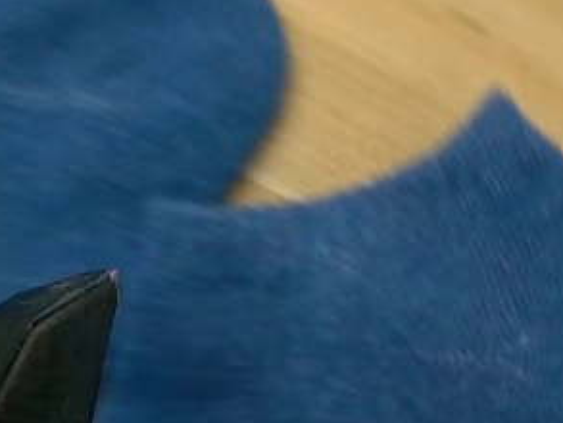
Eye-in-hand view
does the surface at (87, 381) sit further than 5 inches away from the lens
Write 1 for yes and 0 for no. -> 0
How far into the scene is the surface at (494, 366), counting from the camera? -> Around 5.1 inches
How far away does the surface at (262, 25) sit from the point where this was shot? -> Around 6.3 inches
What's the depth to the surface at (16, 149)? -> Around 5.6 inches
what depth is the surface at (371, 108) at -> Around 6.3 inches
